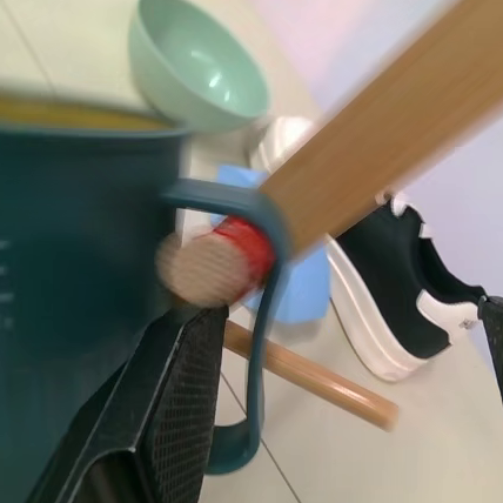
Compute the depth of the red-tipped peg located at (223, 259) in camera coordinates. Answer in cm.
9
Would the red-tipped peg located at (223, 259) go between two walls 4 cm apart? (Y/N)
Y.
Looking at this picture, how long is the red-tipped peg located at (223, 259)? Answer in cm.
2
